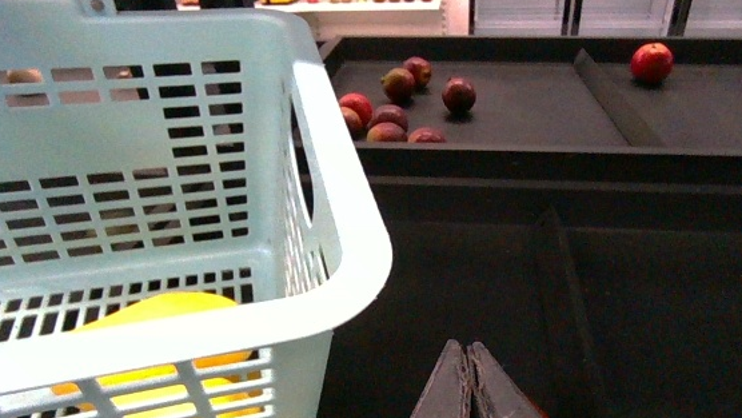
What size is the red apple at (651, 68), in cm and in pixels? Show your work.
Physical size ≈ 9.9 cm
Edges: (651, 43), (651, 84)
Size in pixels = 84 - 43 = 41 px
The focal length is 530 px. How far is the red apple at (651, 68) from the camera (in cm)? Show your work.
Depth = focal length * physical size / size in pixels = 530 * 9.9 / 41 = 128.0 cm
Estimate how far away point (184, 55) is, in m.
0.339
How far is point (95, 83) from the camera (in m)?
0.334
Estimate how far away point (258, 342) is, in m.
0.149
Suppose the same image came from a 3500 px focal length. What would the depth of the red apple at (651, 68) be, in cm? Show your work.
Depth = focal length * physical size / size in pixels = 3500 * 9.9 / 41 = 845.1 cm
